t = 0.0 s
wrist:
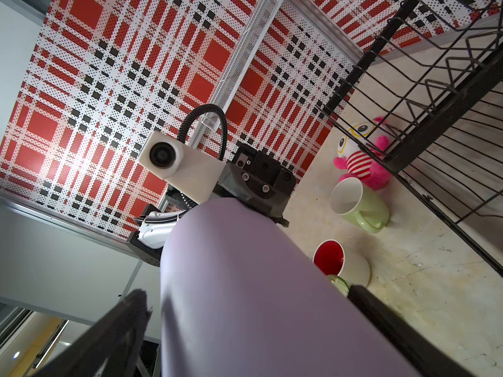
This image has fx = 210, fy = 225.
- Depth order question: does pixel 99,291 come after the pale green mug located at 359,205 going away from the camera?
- yes
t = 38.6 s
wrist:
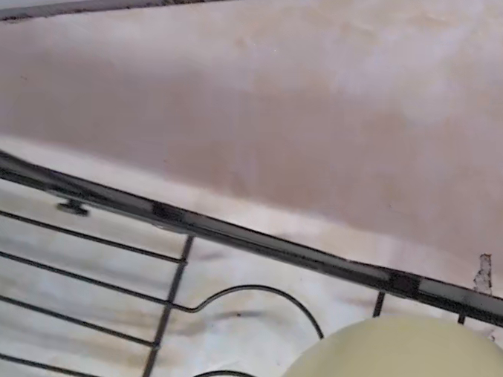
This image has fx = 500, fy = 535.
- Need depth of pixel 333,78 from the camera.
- Maybe 0.266 m.
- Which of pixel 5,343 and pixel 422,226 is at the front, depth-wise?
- It looks like pixel 422,226 is nearer.
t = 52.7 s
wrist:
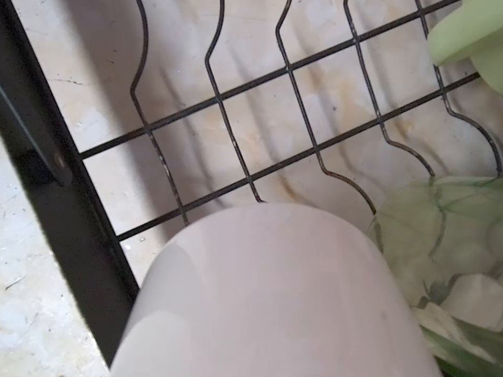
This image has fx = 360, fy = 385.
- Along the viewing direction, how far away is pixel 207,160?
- 0.182 m from the camera.
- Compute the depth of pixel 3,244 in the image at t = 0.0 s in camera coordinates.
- It's roughly 0.754 m from the lens.
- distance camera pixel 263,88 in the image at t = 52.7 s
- It's 0.180 m away.
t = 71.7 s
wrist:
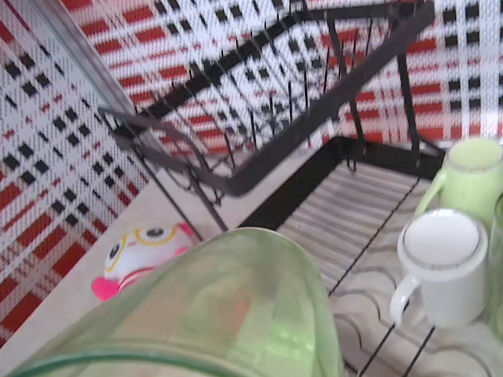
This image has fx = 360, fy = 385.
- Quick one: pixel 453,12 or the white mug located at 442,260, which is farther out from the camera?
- That's pixel 453,12.
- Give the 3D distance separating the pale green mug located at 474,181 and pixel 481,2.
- I'd say 0.289 m.
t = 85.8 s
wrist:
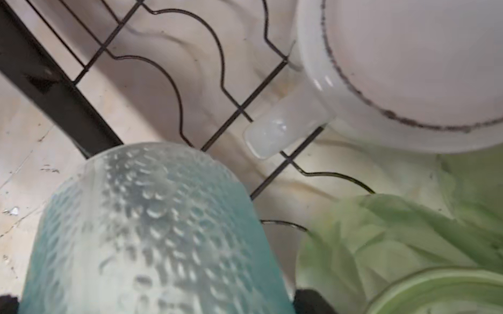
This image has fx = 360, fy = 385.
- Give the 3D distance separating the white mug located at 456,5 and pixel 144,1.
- About 0.161 m apart.
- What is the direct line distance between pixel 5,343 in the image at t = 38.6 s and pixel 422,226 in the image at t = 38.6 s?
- Close to 0.202 m.
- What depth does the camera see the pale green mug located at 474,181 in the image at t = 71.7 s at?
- It's 0.320 m away.
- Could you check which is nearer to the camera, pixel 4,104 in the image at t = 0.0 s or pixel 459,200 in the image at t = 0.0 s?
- Pixel 459,200 in the image at t = 0.0 s is closer to the camera.
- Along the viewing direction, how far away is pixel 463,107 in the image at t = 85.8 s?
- 0.134 m.
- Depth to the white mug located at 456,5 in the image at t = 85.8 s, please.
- About 0.130 m from the camera.
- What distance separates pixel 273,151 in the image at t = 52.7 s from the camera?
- 0.182 m from the camera.
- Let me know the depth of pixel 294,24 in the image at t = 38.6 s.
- I'd estimate 0.284 m.
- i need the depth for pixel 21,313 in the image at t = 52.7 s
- Approximately 0.187 m.
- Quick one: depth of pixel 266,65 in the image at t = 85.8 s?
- Looks like 0.215 m.
